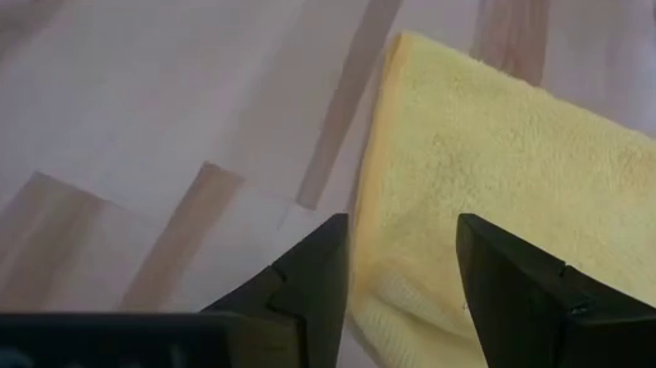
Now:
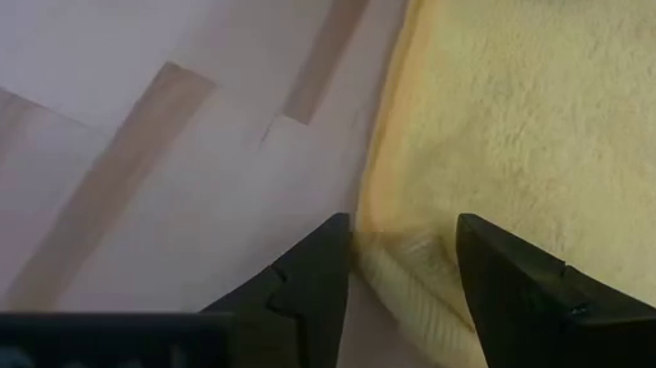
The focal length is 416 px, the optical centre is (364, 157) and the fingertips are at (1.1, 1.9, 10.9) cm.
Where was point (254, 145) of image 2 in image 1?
[274, 227]
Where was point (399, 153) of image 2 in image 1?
[373, 224]
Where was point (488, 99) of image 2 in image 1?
[438, 182]
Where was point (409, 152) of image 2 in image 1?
[381, 223]
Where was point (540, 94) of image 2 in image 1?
[476, 177]
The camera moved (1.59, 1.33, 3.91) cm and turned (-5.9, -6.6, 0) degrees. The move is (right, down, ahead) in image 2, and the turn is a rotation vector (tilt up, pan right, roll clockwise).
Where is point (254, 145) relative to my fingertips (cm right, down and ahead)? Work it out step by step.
Same point in image 1: (274, 227)
Lens distortion: small
With the camera's turn undone = (274, 227) rotated by (5.9, 6.6, 0) degrees = (324, 183)
Parallax in x = 324 − 254 = 70 px
Pixels from centre = 324 − 364 = -40 px
Depth = (focal length × move right − pixels from centre × move ahead) ÷ parallax = (416 × 1.59 − (-40) × 3.91) ÷ 70 = (661.44 − (-156.4)) ÷ 70 = 817.84 ÷ 70 = 11.7 cm
Right of the camera = (x − centre x) × depth ÷ focal length = (254 − 364) × 11.7 ÷ 416 = -3.1 cm
Down from the camera = (y − centre y) × depth ÷ focal length = (145 − 157) × 11.7 ÷ 416 = -0.3 cm
Offset = (right, down, depth) − fingertips = (-3.1, -0.3, 11.7) − (1.1, 1.9, 10.9) = (-4.2, -2.2, 0.8) cm
Between the fingers? maybe
